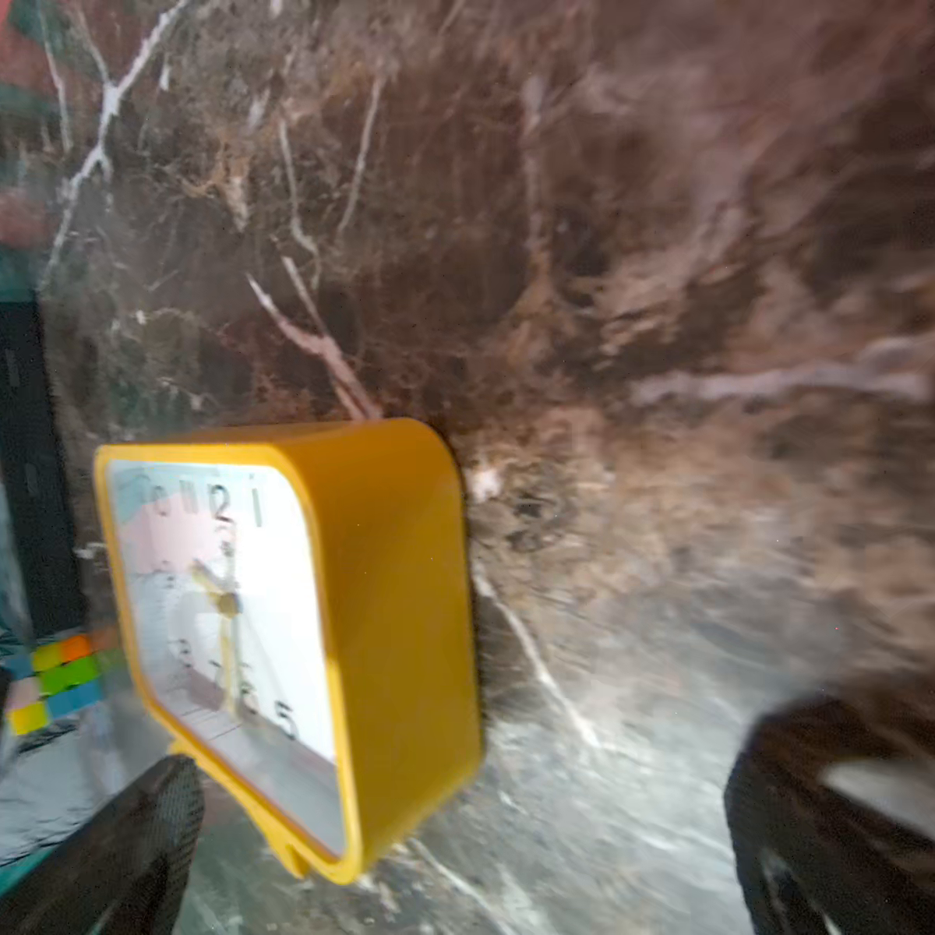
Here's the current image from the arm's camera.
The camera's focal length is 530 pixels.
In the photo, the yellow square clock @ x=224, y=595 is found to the left of the gripper.
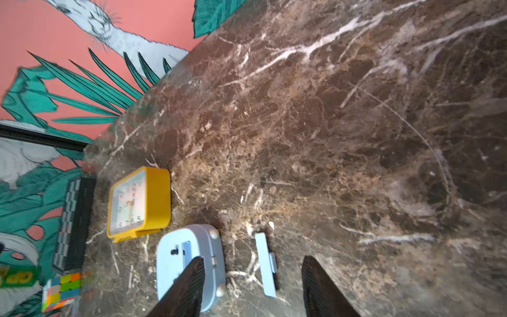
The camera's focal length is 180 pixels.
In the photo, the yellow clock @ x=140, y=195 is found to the left of the gripper.
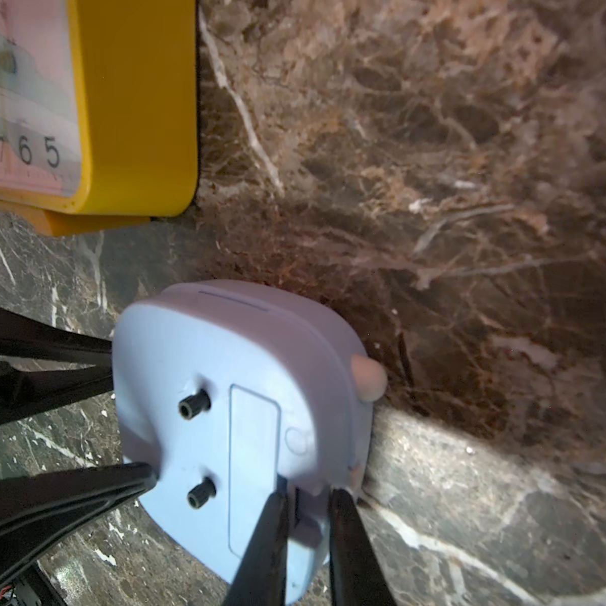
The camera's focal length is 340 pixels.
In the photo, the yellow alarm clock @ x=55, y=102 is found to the left of the gripper.
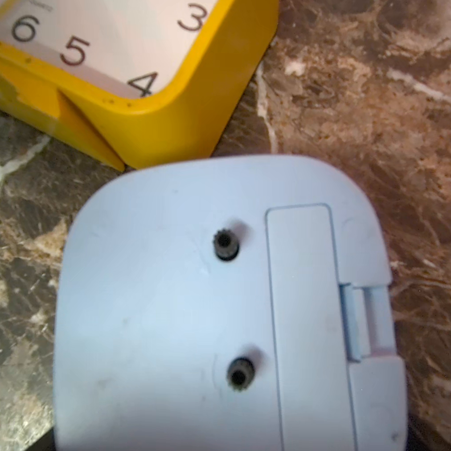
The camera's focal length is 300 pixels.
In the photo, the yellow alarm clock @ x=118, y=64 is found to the left of the gripper.
